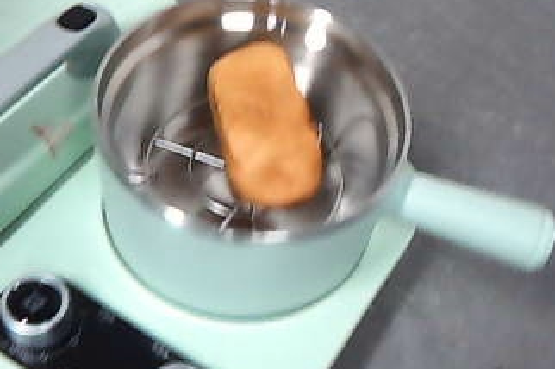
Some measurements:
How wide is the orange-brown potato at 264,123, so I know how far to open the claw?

4.6 cm

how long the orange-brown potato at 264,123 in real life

8.7 cm

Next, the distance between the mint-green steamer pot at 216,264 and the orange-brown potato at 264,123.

7.2 cm

